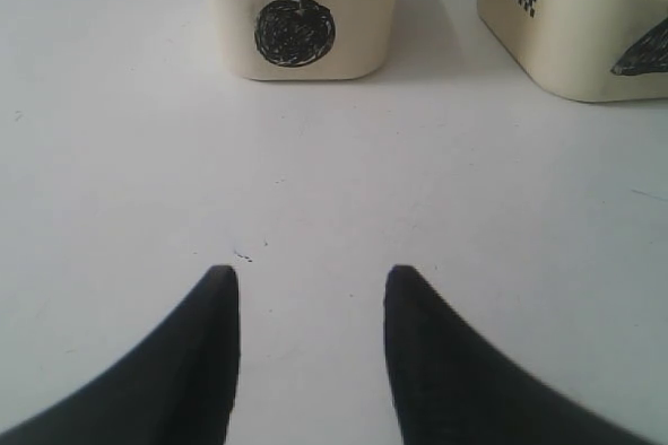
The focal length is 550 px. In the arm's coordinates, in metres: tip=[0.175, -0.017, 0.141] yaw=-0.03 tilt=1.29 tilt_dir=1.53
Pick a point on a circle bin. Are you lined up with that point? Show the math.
Circle bin: at (297, 29)
Going straight down, the gripper lands: below the image
Offset right in the image ≈ -0.006 m
Offset up in the image ≈ 0.355 m
Image right, in the arm's axes = (cos(yaw), sin(yaw)) = (cos(-0.03), sin(-0.03)) = (1.000, -0.030)
Image up, in the arm's axes = (-sin(yaw), cos(yaw)) = (0.030, 1.000)
Move = offset right · image right + offset up · image up = -0.006 · (1.000, -0.030) + 0.355 · (0.030, 1.000) = (0.005, 0.355) m
Target = tip + move = (0.175, -0.017) + (0.005, 0.355) = (0.180, 0.338) m
Distance to move = √(0.005² + 0.355²) = 0.355 m
Lined up (within 0.02 m)? 0.355 ≥ 0.02, so no
